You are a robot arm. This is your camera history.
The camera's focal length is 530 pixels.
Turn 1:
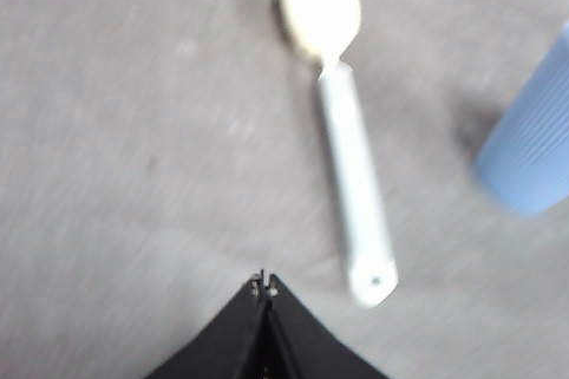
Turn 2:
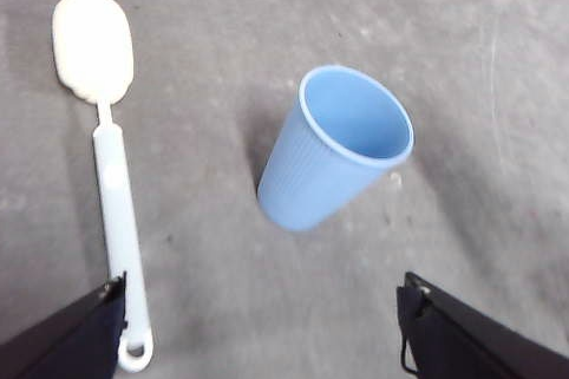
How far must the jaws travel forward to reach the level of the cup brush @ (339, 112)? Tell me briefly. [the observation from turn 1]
20.1 centimetres more.
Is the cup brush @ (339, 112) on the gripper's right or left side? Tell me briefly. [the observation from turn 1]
right
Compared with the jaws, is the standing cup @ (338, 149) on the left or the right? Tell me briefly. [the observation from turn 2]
Easy: right.
